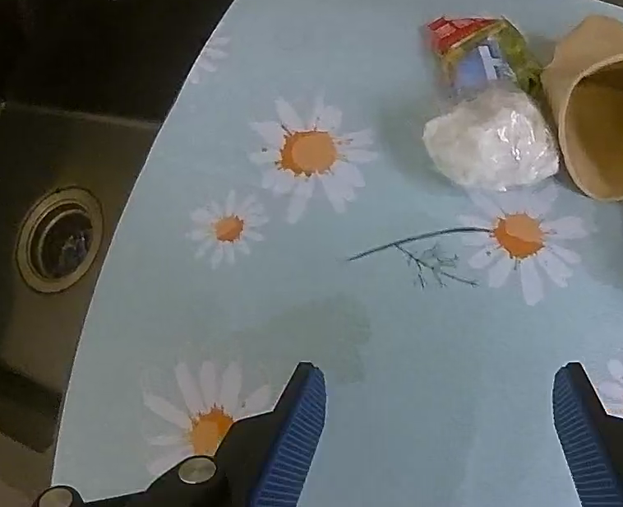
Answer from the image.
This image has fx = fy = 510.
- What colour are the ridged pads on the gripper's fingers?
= Blue
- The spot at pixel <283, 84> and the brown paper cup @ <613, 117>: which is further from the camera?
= spot at pixel <283, 84>
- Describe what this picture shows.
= A gripper with two fingers is held over a pale blue, daisy-patterned surface with a brown cup, a crumpled white wad and a colourful printed wrapper on it, next to a sink with a drain.
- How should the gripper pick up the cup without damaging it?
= Close the jaws gently around its wall so that it doesn't get crushed.
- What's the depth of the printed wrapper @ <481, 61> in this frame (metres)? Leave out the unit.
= 0.229
